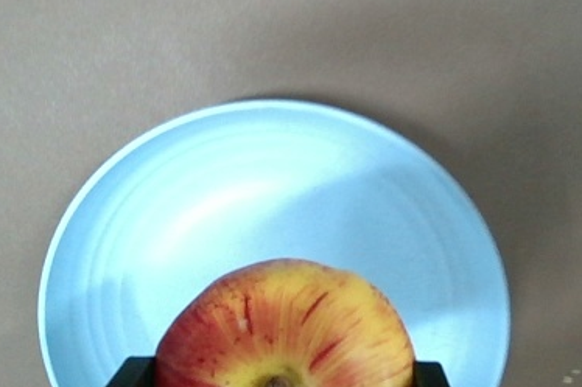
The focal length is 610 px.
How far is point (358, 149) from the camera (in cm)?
24.9
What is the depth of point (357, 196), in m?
0.261
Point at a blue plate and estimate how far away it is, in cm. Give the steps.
Pixel: (234, 185)
Edge pixels: (48, 256), (500, 263)
Size in pixels = √((500 − 48)² + (263 − 256)²) = 452 px
True size ≈ 18.7 cm
Depth = focal length × true size / size in pixels = 610 × 18.7 / 452 = 25.2 cm
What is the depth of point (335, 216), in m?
0.264
